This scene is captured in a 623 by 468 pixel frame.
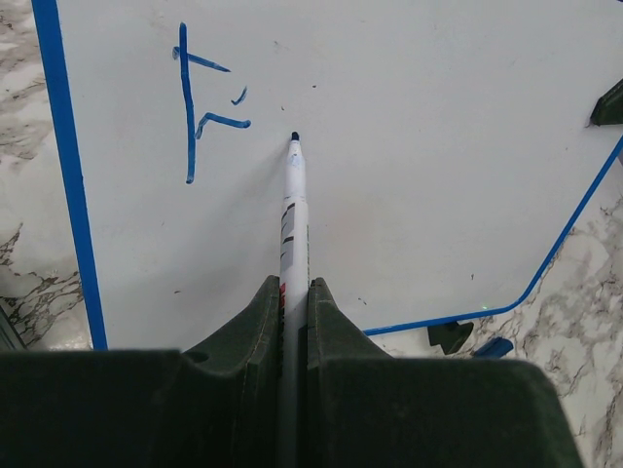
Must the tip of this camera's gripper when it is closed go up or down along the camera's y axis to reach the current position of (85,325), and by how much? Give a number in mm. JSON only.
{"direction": "down", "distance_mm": 29}

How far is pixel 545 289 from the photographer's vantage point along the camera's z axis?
1.216 ft

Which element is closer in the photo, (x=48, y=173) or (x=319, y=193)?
(x=319, y=193)

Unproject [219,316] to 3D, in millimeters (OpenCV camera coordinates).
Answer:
(-49, 40, 197)

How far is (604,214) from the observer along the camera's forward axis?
440 millimetres

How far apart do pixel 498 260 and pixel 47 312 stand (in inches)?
10.86

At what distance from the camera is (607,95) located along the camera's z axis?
20.4 centimetres

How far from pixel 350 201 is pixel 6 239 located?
0.18 meters

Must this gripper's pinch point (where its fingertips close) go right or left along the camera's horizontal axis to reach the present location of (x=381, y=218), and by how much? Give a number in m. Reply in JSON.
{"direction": "right", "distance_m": 0.041}

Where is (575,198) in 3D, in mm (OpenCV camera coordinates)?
(173, -27, 249)

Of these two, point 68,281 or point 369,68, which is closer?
point 369,68

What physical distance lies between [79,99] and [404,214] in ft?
0.50

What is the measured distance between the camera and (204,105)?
0.14 metres

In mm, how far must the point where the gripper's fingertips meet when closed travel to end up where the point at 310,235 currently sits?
44

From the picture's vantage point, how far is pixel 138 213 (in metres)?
0.15

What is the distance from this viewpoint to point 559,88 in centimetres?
19.1

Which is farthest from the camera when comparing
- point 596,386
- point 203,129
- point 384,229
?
point 596,386

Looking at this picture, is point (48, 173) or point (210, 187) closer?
point (210, 187)

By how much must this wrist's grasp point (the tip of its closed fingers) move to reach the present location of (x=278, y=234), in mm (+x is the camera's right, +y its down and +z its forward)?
(-10, -21, 32)

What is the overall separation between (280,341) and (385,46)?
11.7cm

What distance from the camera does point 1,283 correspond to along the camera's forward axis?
197 millimetres

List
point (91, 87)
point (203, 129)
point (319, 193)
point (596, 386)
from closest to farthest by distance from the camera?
point (91, 87), point (203, 129), point (319, 193), point (596, 386)

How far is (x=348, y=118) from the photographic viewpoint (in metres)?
0.16

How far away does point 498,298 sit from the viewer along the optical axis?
0.28m

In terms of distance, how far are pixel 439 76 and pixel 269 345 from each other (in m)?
0.14

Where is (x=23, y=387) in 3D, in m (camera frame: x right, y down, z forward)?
(-0.025, 0.013, 0.033)

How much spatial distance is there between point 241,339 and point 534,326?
13.87 inches
